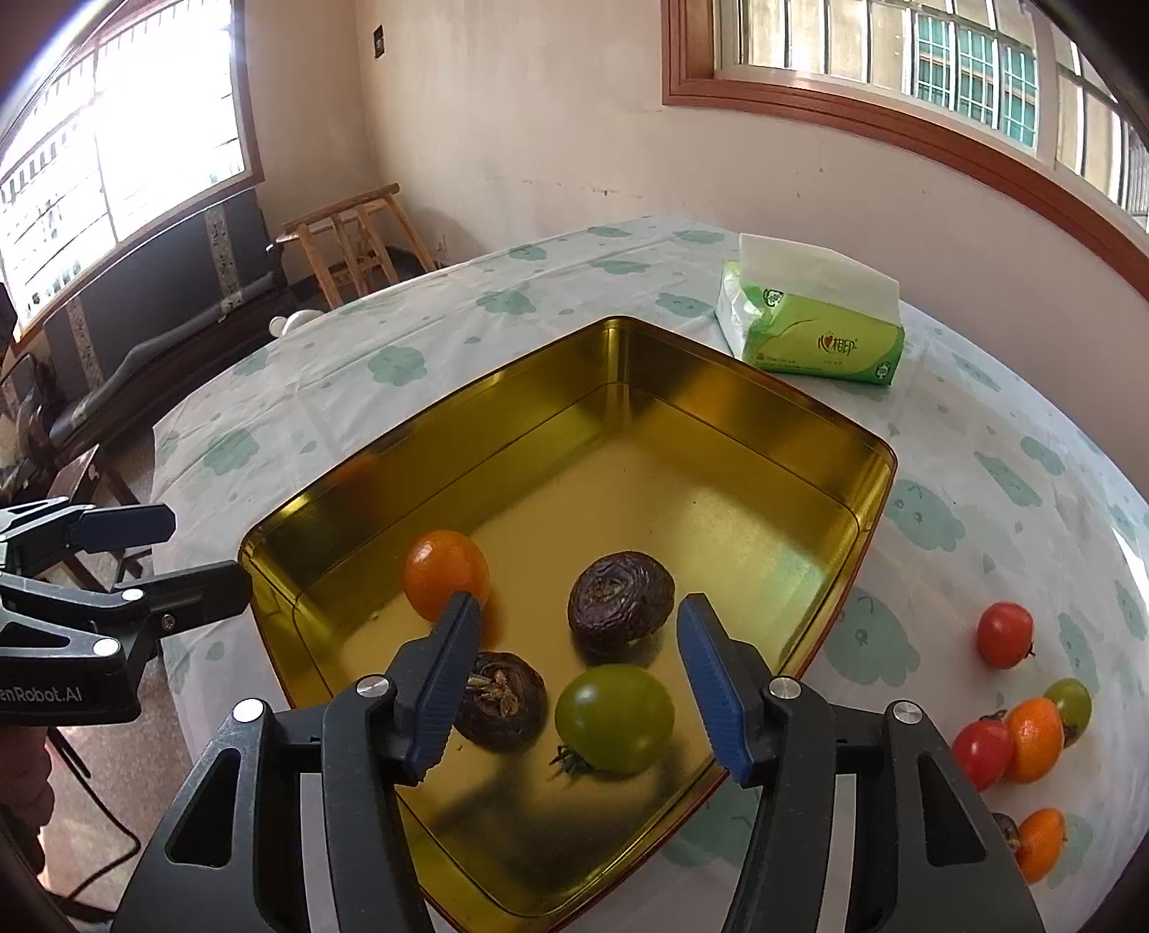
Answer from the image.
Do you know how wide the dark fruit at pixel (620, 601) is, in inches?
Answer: 1.6 inches
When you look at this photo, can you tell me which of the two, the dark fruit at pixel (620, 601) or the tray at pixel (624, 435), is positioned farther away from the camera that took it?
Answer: The tray
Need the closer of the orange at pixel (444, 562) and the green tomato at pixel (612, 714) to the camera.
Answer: The green tomato
